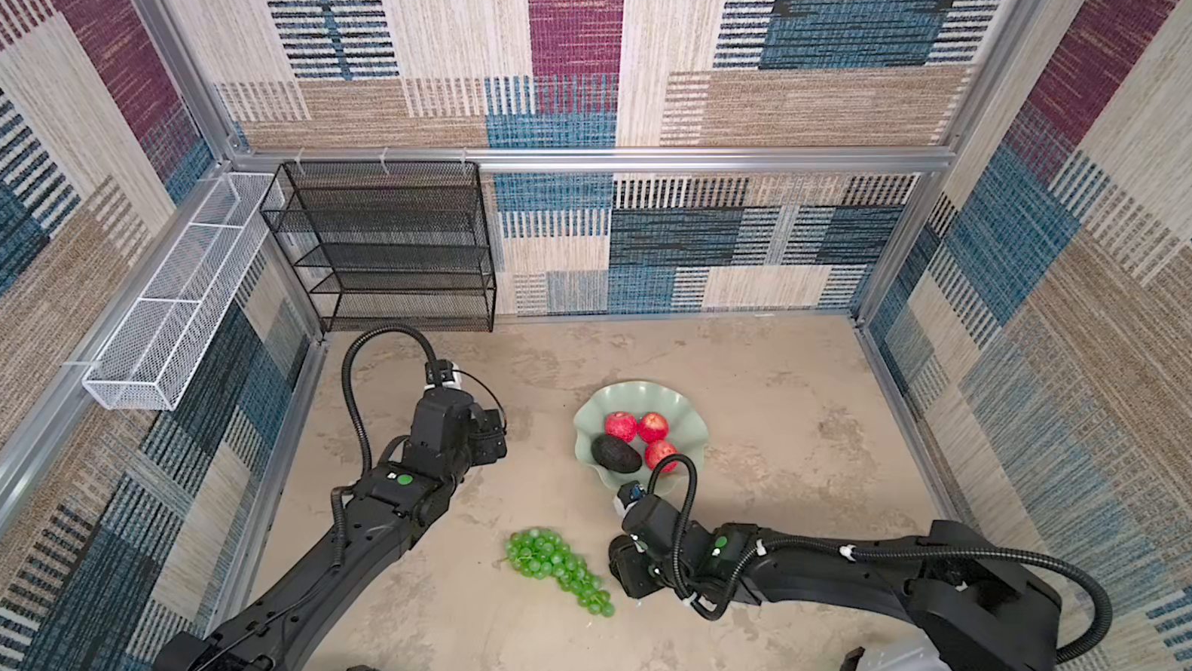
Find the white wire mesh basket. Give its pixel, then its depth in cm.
(146, 364), 71.3 cm
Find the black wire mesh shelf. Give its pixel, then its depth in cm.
(374, 246), 112.1 cm
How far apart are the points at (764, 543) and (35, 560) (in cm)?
77.5
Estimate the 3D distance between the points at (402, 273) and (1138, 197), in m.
1.124
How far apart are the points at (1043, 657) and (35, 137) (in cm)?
106.5
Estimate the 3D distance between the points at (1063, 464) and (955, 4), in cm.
65.9
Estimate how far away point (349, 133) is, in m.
0.940
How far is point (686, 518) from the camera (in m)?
0.675
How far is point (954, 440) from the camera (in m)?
0.997
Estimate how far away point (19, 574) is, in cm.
59.2
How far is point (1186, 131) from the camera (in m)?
0.608
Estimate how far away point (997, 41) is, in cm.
83.5
